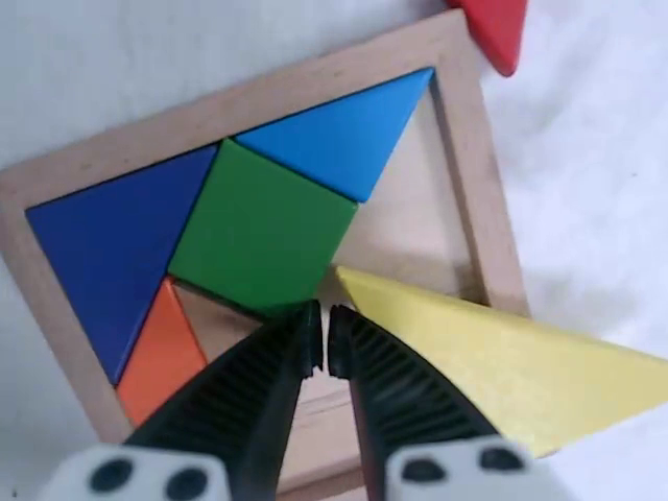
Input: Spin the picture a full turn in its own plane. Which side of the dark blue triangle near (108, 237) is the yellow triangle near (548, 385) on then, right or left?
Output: right
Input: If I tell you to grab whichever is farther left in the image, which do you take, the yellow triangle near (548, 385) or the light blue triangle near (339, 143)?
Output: the light blue triangle
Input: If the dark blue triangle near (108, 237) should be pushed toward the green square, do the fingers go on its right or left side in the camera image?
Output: left
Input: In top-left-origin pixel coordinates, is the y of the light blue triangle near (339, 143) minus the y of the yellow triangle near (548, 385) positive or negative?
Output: negative
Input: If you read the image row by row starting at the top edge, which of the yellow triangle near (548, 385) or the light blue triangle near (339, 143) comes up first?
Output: the light blue triangle
